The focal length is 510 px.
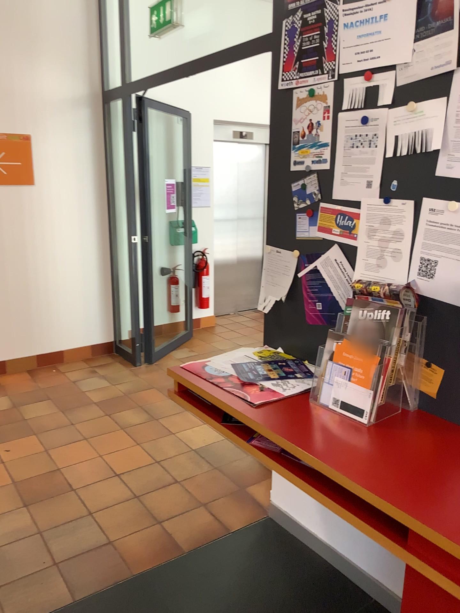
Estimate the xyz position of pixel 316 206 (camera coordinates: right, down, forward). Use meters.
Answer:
(0.34, -0.36, 1.96)

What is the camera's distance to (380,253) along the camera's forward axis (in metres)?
1.74

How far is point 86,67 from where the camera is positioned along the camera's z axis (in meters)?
4.33

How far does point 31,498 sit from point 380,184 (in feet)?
7.55

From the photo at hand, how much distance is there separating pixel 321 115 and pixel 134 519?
6.63 feet

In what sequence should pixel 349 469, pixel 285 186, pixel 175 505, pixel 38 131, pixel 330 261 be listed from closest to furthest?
1. pixel 349 469
2. pixel 330 261
3. pixel 285 186
4. pixel 175 505
5. pixel 38 131

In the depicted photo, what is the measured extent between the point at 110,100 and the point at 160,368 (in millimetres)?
2415

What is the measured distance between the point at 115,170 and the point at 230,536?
11.1ft

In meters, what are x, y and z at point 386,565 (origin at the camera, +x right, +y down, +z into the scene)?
(0.62, 1.05, 2.03)

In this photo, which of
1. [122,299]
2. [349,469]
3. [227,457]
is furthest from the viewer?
[122,299]

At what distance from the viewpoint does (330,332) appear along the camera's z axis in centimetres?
187

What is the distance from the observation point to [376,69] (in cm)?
165

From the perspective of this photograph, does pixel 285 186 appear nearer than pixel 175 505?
Yes

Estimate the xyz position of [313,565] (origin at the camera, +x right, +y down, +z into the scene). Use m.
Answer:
(0.36, 1.13, 2.18)

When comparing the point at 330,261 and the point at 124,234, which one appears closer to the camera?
the point at 330,261

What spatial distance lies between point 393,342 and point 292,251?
2.15 ft

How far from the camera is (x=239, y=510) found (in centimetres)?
256

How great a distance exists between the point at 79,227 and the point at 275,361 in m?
3.06

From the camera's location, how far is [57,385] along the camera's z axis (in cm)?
412

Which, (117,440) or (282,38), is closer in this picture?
(282,38)

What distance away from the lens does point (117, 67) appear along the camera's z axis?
4445mm

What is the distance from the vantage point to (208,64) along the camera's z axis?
297cm

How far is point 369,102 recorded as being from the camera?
1.69 meters
